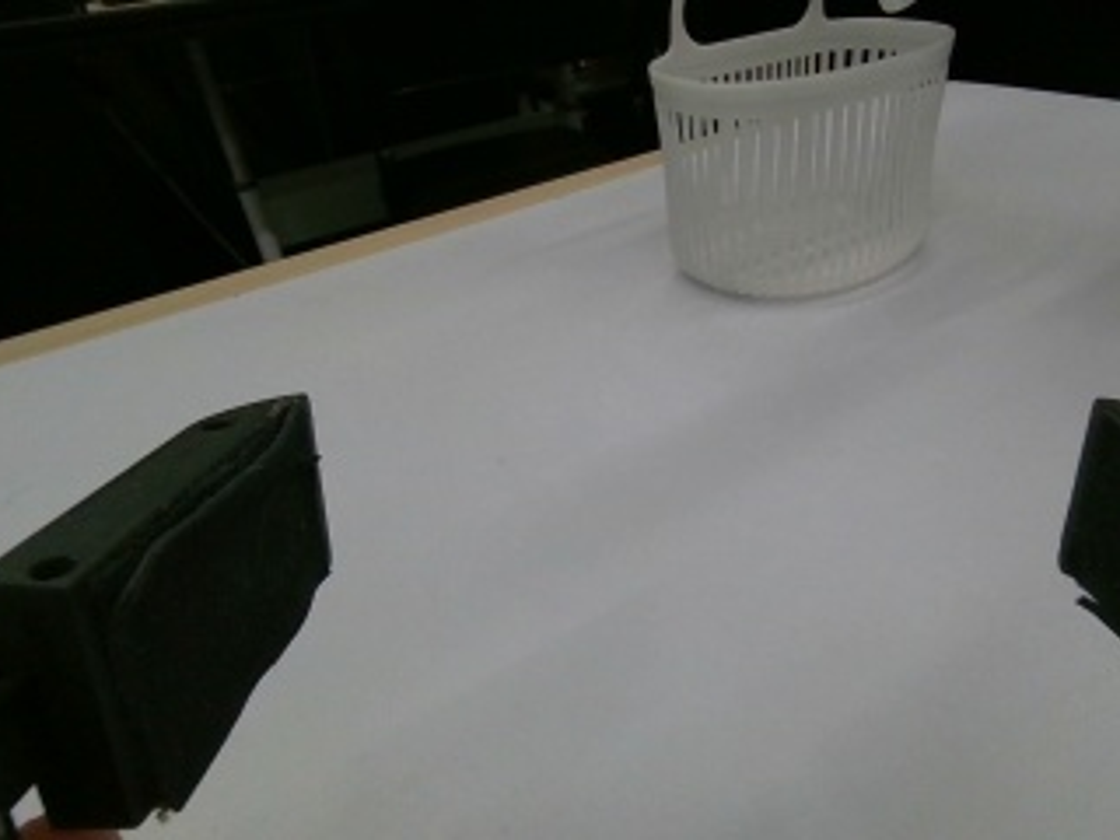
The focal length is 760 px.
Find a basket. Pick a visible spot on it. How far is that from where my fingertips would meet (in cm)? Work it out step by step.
Where the fingertips would meet: at (708, 433), depth ~ 11.2 cm
Basket: at (796, 110), depth ~ 29.7 cm
Forward = object depth - fingertip depth = 29.7 - 11.2 = 18.5 cm
Right of the fingertips ~ 5.1 cm
Down from the fingertips ~ -12.4 cm
Total distance = sqrt(forward**2 + right**2 + down**2) = sqrt(18.5**2 + 5.1**2 + (-12.4)**2) = 22.8 cm
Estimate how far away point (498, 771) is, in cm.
16.9
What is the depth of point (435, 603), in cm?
21.2
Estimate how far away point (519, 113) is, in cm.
152.4
